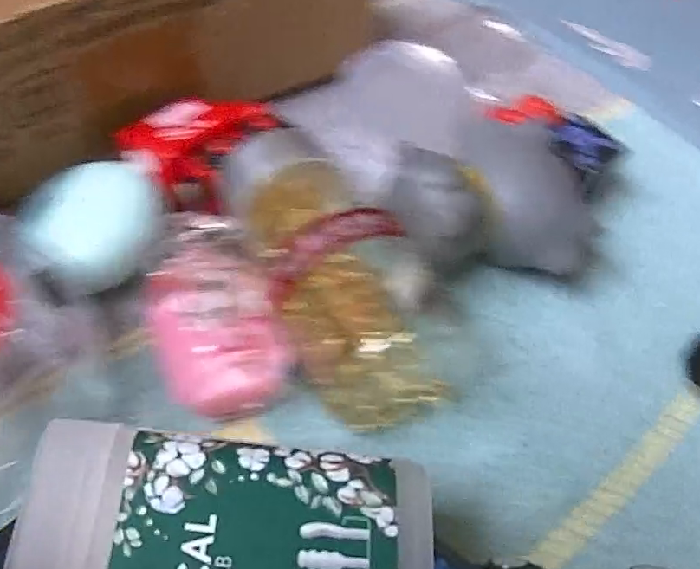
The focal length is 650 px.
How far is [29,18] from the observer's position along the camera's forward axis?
0.609 feet

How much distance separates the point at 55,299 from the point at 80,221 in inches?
1.49

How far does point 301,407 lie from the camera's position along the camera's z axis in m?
0.185

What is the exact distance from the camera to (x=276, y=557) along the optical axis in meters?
0.109

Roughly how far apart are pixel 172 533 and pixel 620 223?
233mm

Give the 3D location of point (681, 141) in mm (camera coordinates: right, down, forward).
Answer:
(194, -86, 332)

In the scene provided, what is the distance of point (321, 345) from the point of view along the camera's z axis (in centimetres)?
17.0

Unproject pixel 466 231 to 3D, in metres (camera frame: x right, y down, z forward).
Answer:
(0.037, -0.017, 0.203)

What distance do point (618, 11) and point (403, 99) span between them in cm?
71.4

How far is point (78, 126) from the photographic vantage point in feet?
0.741

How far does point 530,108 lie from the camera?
26.5 cm

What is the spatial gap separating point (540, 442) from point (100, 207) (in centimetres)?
16.0

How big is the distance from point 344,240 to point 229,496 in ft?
0.260

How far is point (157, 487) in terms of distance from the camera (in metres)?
0.113

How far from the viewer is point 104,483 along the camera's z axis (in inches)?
4.37

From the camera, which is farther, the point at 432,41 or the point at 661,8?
the point at 661,8

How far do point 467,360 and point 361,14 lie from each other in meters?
0.176

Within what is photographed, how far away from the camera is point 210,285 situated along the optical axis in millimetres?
181

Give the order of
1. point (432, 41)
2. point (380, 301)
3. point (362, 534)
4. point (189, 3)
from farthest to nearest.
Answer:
point (432, 41), point (189, 3), point (380, 301), point (362, 534)

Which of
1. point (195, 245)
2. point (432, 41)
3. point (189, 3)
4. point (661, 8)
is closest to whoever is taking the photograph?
point (195, 245)

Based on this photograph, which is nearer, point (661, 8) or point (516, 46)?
point (516, 46)

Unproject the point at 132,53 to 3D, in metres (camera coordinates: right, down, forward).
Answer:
(-0.077, -0.090, 0.223)

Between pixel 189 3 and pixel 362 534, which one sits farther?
pixel 189 3
